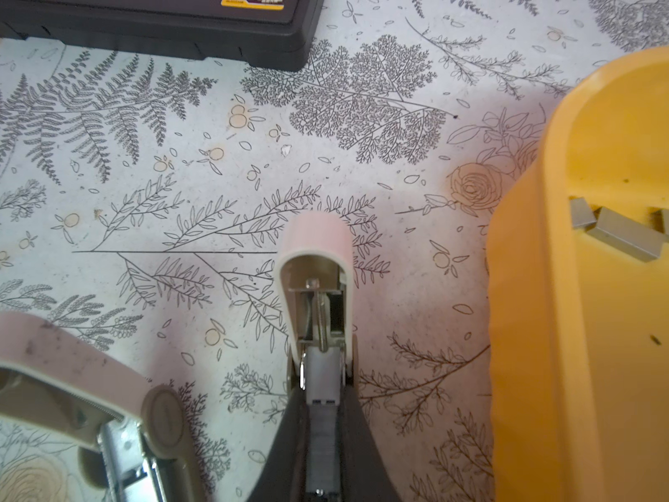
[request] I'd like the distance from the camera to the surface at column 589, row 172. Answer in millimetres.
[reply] 134 millimetres.
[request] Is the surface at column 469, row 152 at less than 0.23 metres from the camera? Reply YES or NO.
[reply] YES.
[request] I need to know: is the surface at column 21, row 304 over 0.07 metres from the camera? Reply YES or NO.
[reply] YES.
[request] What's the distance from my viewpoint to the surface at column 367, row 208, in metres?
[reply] 0.151 metres.
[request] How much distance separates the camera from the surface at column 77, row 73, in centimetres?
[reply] 18.4 centimetres.
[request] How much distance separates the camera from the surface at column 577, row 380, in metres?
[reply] 0.068 metres.
